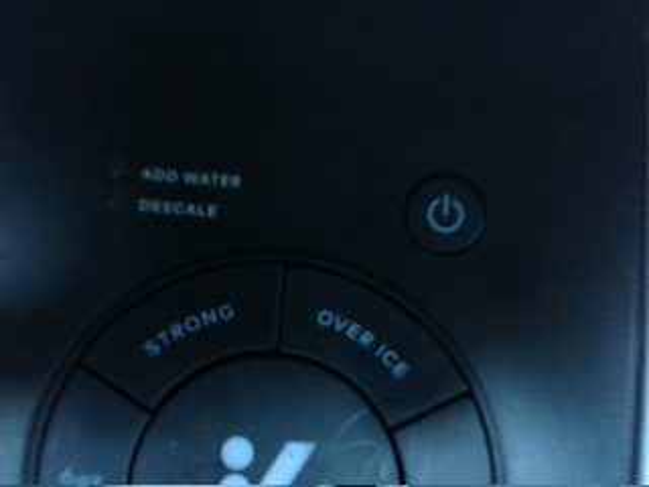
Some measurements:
(1) For my lab report, what is the width of the power button at [445, 207] in inches?
Solution: 0.4 in.
(2) How far back from the lens is the power button at [445, 207] in inches?
Solution: 3.7 in.
